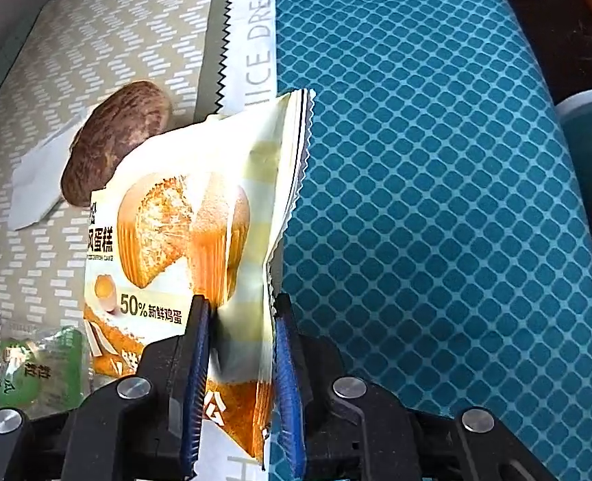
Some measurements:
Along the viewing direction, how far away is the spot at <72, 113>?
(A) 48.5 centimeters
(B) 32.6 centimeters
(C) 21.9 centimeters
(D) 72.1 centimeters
B
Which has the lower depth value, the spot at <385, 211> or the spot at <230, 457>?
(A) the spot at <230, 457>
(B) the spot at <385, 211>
A
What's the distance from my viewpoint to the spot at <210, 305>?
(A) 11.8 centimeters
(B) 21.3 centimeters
A
